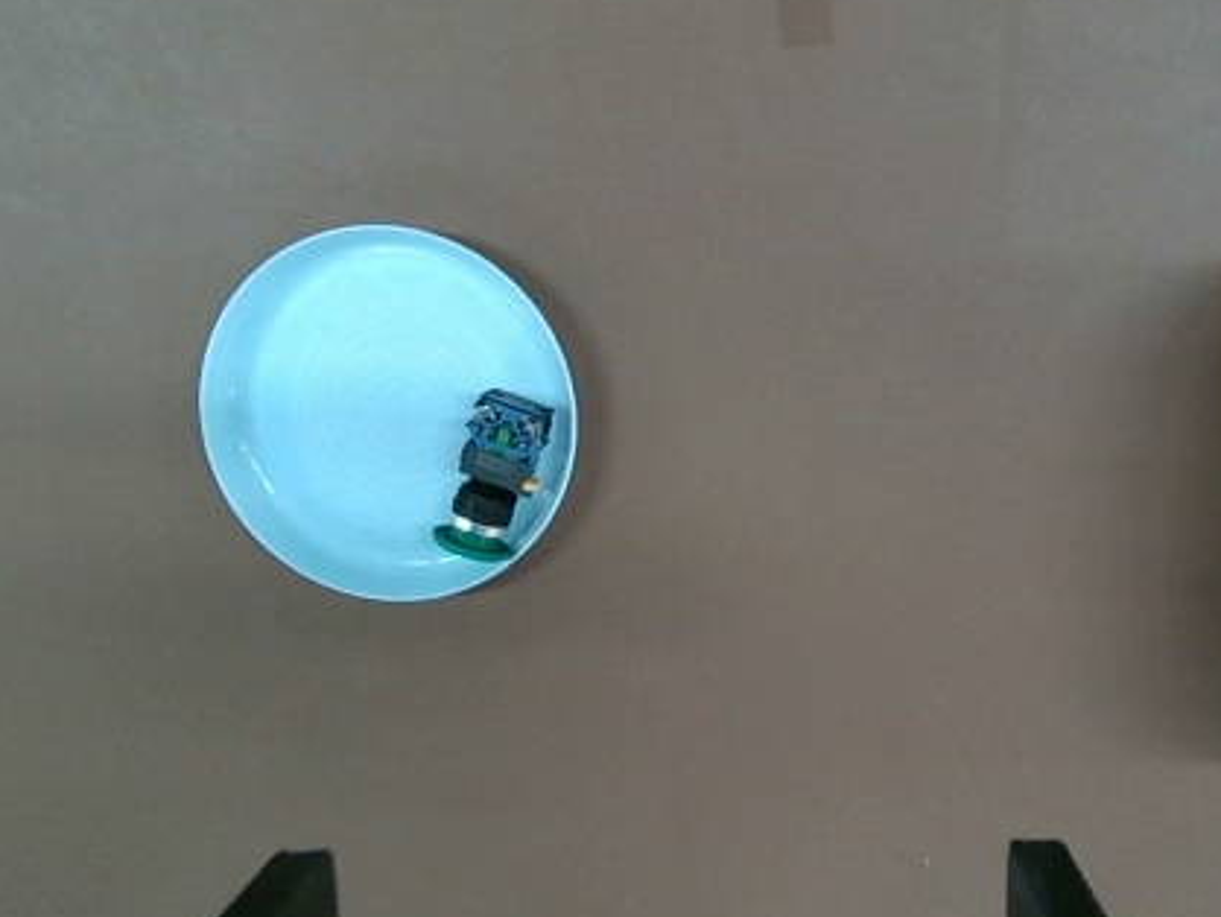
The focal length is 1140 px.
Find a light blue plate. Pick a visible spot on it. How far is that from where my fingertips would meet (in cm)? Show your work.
Where the fingertips would meet: pixel (679, 864), depth ≈ 16.4 cm
Light blue plate: pixel (349, 363), depth ≈ 55.8 cm
Ahead = object depth − fingertip depth = 55.8 − 16.4 = 39.4 cm
Right of the fingertips ≈ -18.8 cm
Down from the fingertips ≈ -9.8 cm
Total distance = √(ahead² + right² + down²) = √(39.4² + (-18.8)² + (-9.8)²) = 44.7 cm
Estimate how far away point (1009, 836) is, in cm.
59.0
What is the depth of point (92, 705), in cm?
60.1
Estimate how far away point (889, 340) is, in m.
0.545
